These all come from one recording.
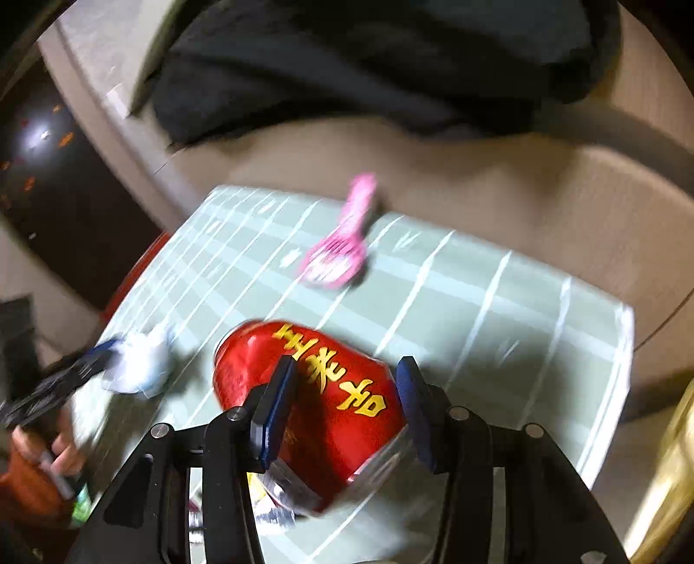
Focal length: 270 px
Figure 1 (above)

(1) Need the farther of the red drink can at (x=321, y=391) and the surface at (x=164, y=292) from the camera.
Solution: the surface at (x=164, y=292)
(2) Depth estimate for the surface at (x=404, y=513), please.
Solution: 4.0 in
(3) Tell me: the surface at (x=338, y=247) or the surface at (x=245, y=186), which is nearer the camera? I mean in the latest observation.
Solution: the surface at (x=338, y=247)
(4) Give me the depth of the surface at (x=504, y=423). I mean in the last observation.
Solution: 4.4 in
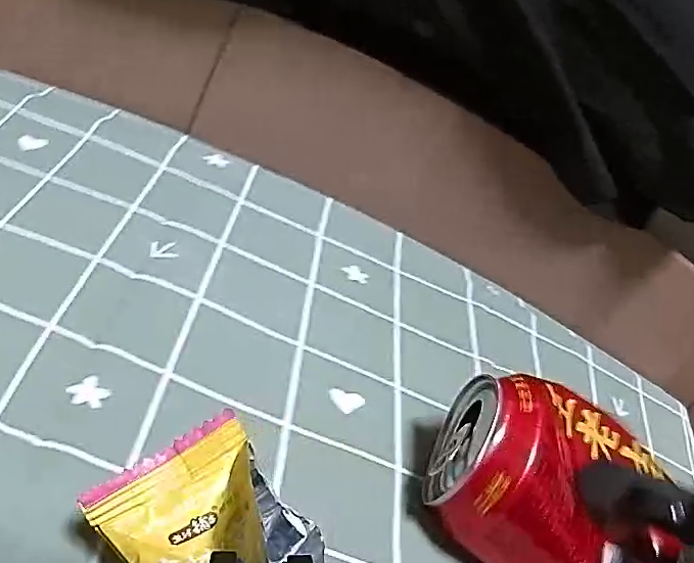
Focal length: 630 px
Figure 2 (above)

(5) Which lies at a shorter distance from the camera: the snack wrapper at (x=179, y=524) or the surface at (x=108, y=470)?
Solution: the snack wrapper at (x=179, y=524)
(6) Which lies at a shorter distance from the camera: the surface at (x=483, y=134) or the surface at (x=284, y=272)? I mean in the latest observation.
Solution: the surface at (x=284, y=272)
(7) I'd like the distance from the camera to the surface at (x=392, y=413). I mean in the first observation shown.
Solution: 4.0 in
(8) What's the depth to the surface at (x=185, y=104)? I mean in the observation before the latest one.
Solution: 9.0 in
